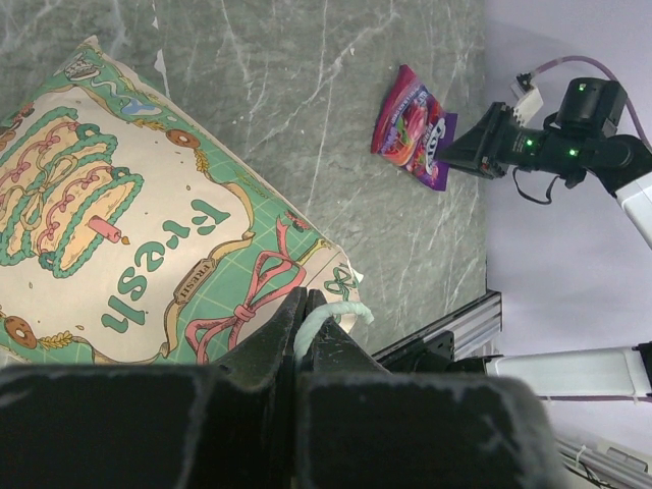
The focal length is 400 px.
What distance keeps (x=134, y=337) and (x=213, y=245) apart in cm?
6.2

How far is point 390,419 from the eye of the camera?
0.03 metres

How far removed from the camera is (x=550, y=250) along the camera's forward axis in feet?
2.53

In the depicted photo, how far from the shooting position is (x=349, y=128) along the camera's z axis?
0.55 meters

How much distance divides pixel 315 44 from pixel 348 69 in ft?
0.20

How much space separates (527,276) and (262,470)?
870 mm

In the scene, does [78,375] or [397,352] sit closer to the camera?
[78,375]

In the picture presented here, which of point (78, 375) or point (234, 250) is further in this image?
point (234, 250)

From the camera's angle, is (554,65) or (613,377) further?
(554,65)

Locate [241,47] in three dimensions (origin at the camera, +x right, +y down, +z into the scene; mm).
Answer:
(-92, -222, 440)

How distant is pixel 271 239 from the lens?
21.5 cm

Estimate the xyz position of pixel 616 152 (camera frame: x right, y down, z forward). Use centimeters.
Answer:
(35.0, -11.4, 47.3)

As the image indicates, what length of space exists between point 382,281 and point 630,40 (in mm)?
535

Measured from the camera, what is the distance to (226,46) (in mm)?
429

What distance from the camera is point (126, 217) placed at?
21.6 centimetres

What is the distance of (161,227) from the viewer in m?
0.21

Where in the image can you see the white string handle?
(344, 308)

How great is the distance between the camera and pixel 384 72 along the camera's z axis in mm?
581
